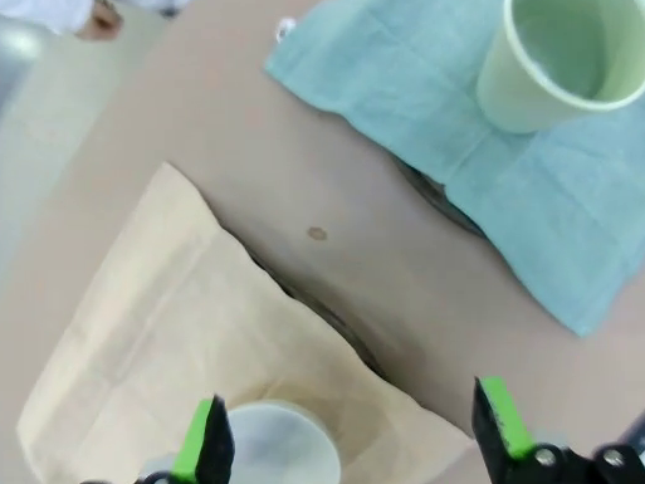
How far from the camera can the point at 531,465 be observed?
8.8 centimetres

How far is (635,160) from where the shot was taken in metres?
0.328

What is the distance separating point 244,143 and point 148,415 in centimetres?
28.0

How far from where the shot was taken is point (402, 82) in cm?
35.0

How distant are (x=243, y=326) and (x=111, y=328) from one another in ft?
0.434

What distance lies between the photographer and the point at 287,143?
0.377 meters

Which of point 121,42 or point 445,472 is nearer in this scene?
point 445,472

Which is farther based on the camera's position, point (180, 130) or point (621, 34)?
point (180, 130)

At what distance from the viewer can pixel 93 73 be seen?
1.348 metres

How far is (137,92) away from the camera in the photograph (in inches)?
15.53

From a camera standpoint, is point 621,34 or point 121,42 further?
point 121,42

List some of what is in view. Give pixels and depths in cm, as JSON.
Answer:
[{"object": "beige mat", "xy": [138, 345], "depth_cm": 40.1}, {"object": "white bowl", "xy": [278, 463], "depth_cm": 36.2}]

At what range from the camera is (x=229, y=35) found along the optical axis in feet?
1.235

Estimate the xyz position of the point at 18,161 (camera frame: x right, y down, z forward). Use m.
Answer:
(-1.136, -0.297, 1.425)

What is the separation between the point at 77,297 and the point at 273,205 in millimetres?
232

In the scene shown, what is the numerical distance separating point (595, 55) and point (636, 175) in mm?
132

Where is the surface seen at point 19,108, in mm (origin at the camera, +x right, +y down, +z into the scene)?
(-1145, -499, 1410)

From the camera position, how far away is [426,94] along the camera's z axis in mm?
350
